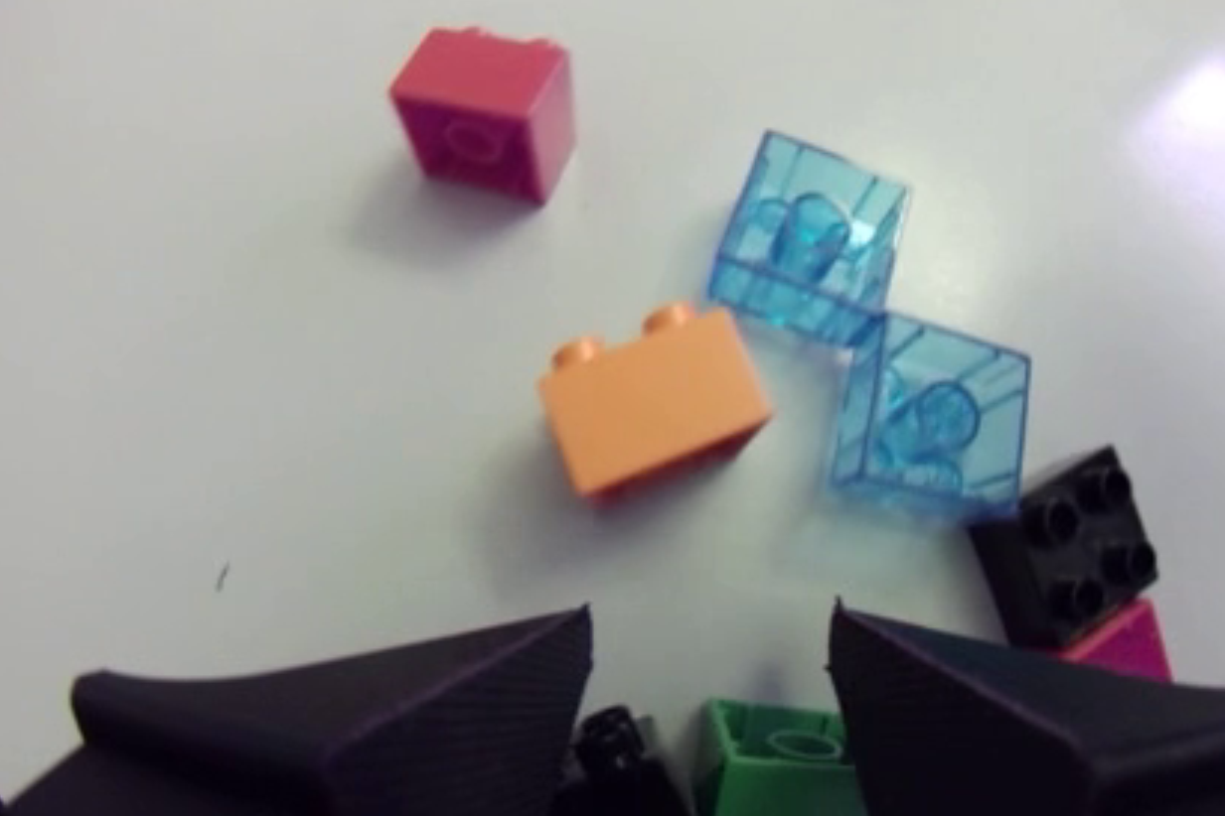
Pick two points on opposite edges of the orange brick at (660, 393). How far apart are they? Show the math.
Physical size ≈ 3.2 cm
Endpoints: (553, 435), (750, 358)
Size in pixels = √((750 − 553)² + (435 − 358)²) = 212 px
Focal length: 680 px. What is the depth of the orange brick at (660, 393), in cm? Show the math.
Depth = focal length × physical size / size in pixels = 680 × 3.2 / 212 = 10.3 cm
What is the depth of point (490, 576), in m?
0.123
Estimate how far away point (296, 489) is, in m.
0.121
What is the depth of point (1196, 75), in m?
0.177
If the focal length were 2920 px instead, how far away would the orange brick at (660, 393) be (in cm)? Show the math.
Depth = focal length × physical size / size in pixels = 2920 × 3.2 / 212 = 44.1 cm
